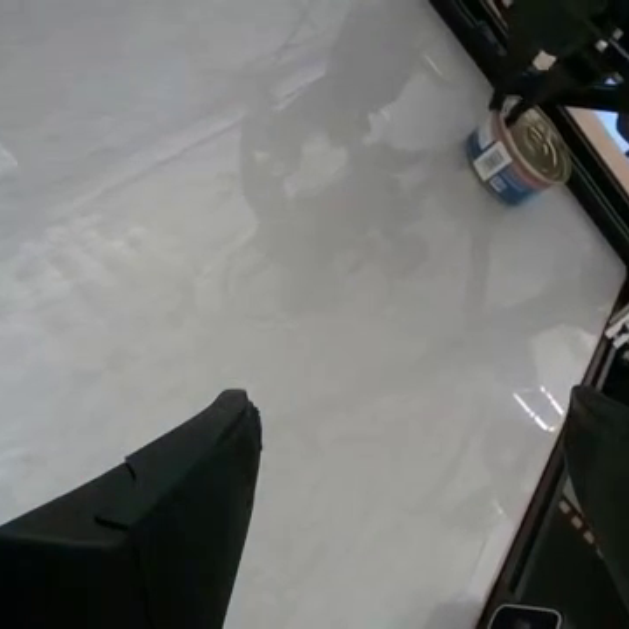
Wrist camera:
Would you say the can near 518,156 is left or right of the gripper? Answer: right
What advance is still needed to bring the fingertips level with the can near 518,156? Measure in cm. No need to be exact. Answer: 38 centimetres
